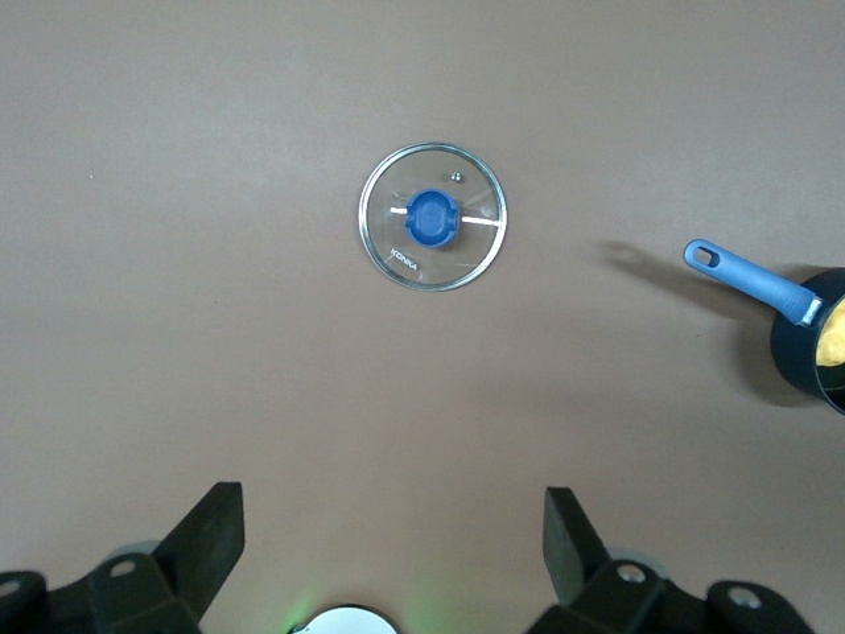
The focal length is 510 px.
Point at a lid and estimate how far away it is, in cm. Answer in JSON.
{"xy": [433, 215], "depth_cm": 54.7}
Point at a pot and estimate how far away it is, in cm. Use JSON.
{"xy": [798, 358], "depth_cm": 56.6}
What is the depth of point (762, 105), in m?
0.57
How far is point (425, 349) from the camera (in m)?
0.64
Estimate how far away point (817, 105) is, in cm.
57.2
